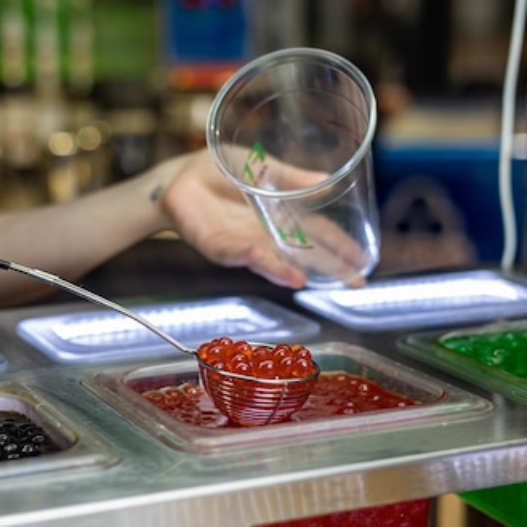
Operator: In three-dimensional space, how far apart are pixel (x=56, y=511) and the plastic cup seen at (x=303, y=157)?
Options: 116.7 cm | 218.6 cm | 62.3 cm | 33.3 cm
Robot: 33.3 cm
Operator: Is pixel (x=213, y=237) nearer the camera than the metal ladle seen at (x=213, y=380) is?
Options: Yes | No
Robot: No
Operator: Tell me the distance from the viewpoint to the plastic cup seen at (x=303, y=157).
Options: 196.2 cm | 355.5 cm | 108.2 cm
Robot: 108.2 cm
Operator: depth from camera for pixel (x=377, y=494)
Options: 170.7 cm | 87.8 cm
Robot: 87.8 cm
Operator: Range to pixel (x=56, y=511)?
Options: 83.1 cm | 124.0 cm | 55.6 cm | 185.0 cm
Robot: 83.1 cm
Operator: How far does pixel (x=229, y=356) lie from the point of view of this shot?
Options: 137.7 cm | 44.9 cm | 65.3 cm | 94.8 cm
Robot: 94.8 cm
Operator: how far away is the metal ladle seen at (x=213, y=380) from pixel (x=229, y=356)
Options: 1.5 cm | 3.0 cm
Robot: 1.5 cm
